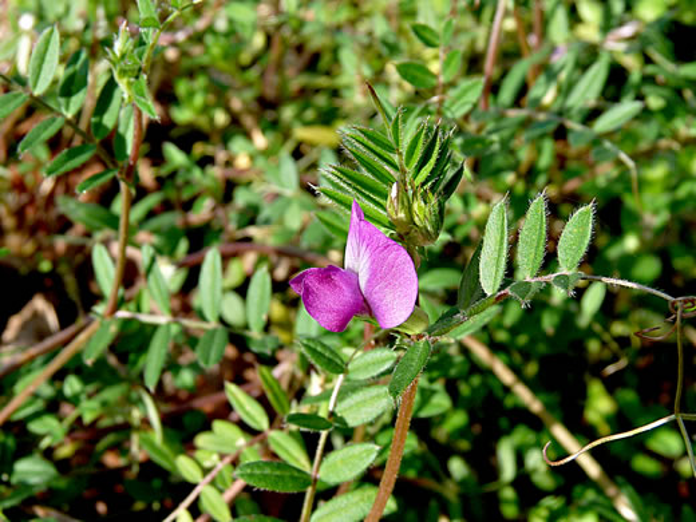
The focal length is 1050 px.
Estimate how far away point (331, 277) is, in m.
0.143
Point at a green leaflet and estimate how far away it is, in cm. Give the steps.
Location: (494, 249)
Edges: (489, 295), (503, 198)
Apparent size = sqrt((503 - 489)^2 + (295 - 198)^2) = 98 px
Actual size ≈ 1.4 cm
Depth = focal length * actual size / apparent size = 1050 * 1.4 / 98 = 15.0 cm
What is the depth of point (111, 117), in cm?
20.8
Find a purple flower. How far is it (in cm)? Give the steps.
Location: (362, 281)
Edges: (305, 307), (410, 258)
Apparent size = sqrt((410 - 305)^2 + (307 - 258)^2) = 116 px
Actual size ≈ 1.6 cm
Depth = focal length * actual size / apparent size = 1050 * 1.6 / 116 = 14.5 cm
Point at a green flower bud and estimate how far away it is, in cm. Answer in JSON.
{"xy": [415, 214], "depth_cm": 14.7}
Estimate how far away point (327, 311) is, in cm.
14.3
